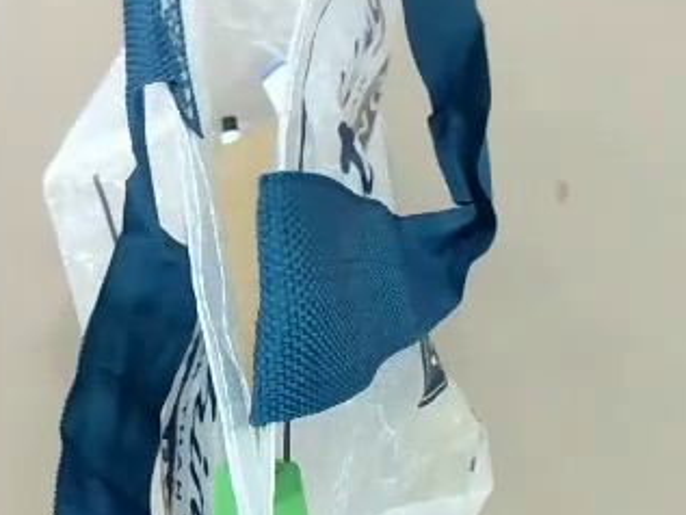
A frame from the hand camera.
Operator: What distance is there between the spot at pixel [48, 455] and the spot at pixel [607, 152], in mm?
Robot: Around 389 mm.
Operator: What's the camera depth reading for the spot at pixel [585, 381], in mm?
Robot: Around 450 mm.
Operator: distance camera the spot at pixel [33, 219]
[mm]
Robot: Around 457 mm.
